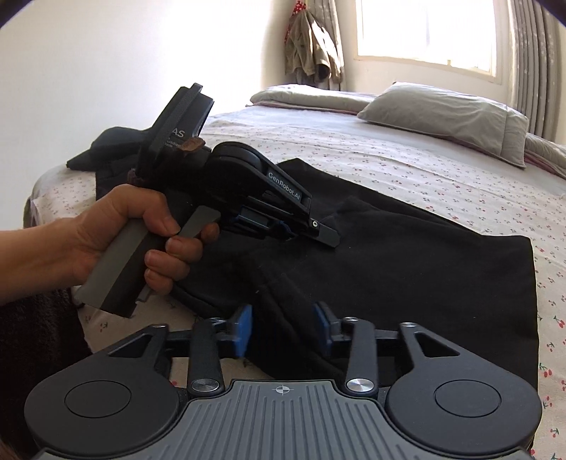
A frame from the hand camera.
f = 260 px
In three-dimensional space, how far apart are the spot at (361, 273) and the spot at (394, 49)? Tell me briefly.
Roughly 267.1 centimetres in a straight line.
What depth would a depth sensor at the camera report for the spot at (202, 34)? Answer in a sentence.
The camera is 136.0 centimetres from the spot at (202, 34).
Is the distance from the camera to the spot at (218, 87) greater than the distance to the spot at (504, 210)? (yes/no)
yes
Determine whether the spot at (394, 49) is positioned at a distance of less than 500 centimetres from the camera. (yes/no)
yes
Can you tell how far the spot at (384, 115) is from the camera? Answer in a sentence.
The spot at (384, 115) sits about 86.5 centimetres away.
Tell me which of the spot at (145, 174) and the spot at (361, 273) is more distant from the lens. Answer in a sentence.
The spot at (361, 273) is farther.
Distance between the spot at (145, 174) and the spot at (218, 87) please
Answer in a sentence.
I get 200.8 centimetres.
